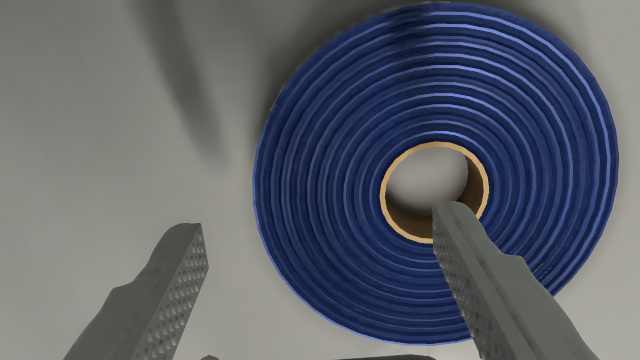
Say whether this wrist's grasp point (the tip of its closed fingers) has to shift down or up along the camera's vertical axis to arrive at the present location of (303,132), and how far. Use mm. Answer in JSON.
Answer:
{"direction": "up", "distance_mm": 36}

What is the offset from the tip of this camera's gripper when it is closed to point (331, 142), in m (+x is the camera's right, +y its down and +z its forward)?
(0.005, -0.032, 0.026)

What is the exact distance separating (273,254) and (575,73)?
0.131 m

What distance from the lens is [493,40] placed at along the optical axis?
0.182 metres

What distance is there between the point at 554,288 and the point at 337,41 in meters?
0.135

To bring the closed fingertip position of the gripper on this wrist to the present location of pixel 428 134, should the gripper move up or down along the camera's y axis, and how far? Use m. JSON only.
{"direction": "up", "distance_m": 0.035}

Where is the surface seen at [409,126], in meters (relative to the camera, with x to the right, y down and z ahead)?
(0.033, -0.020, 0.192)

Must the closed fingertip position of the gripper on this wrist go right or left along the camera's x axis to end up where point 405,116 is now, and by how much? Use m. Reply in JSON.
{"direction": "right", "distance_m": 0.032}

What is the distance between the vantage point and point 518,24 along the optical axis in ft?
0.590

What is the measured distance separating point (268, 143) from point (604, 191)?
13.0 cm

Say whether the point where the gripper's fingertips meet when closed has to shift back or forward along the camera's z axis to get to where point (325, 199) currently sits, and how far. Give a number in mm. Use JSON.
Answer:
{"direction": "forward", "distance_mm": 34}

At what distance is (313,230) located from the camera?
20.5cm

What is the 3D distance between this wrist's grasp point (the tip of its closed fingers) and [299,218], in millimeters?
37

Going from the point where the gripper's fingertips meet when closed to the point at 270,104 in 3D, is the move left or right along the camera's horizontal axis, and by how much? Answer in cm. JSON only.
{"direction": "left", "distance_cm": 1.9}

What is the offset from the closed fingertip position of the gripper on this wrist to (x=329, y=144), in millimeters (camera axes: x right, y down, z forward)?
(4, -31, 26)

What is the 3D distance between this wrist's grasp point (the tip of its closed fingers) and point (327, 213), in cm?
3.6

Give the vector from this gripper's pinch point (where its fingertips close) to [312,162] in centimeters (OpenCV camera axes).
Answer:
(-0.2, -2.5, 2.8)

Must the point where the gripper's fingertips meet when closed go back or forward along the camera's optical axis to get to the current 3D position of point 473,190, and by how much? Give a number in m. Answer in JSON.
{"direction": "forward", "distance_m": 0.045}

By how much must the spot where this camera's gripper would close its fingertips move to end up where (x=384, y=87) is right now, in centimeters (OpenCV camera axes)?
(2.4, -5.1, 2.0)

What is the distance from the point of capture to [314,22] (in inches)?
7.86
